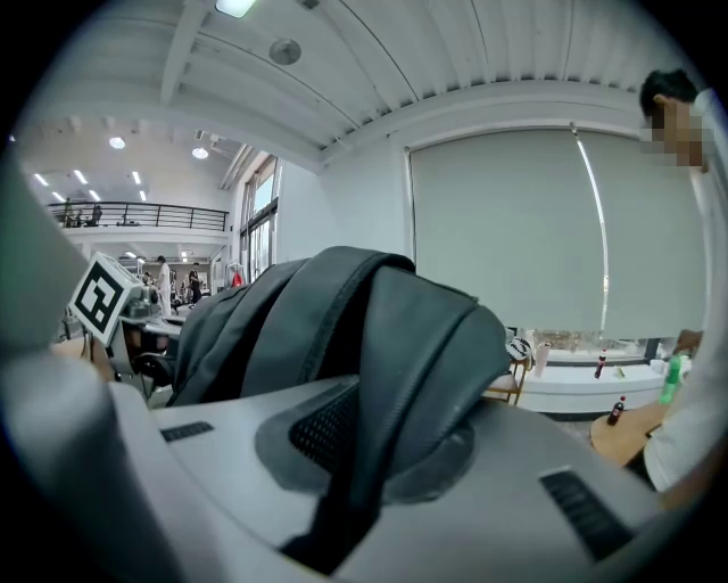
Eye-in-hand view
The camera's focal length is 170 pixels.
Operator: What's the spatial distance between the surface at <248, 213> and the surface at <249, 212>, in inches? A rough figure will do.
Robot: Around 4 in.
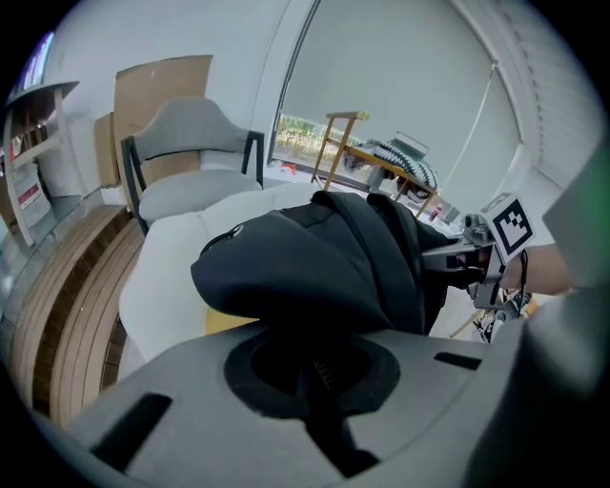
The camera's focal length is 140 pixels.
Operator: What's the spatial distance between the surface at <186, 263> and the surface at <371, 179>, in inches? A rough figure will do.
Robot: Around 51 in.
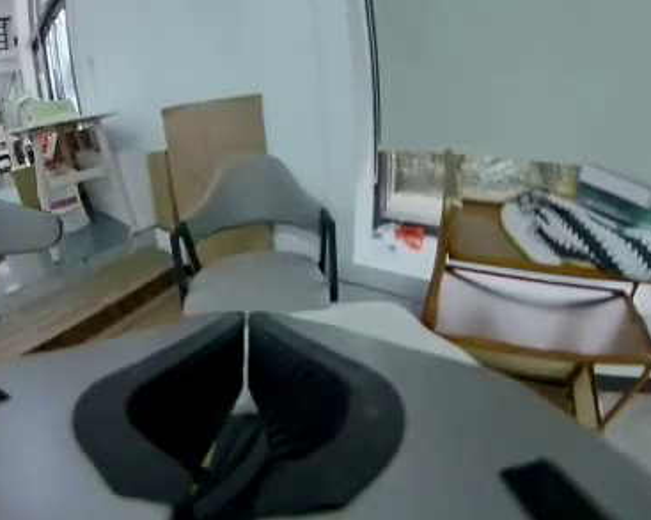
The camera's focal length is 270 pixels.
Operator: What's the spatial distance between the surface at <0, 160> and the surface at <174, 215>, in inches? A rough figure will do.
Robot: Around 241 in.
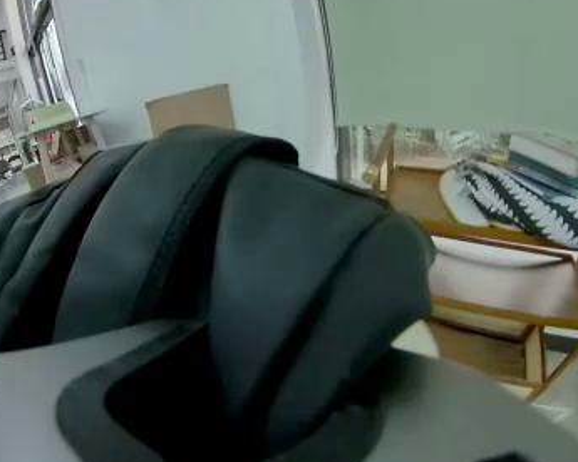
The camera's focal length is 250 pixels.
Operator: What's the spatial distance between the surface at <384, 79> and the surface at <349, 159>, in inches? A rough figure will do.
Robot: Around 16 in.
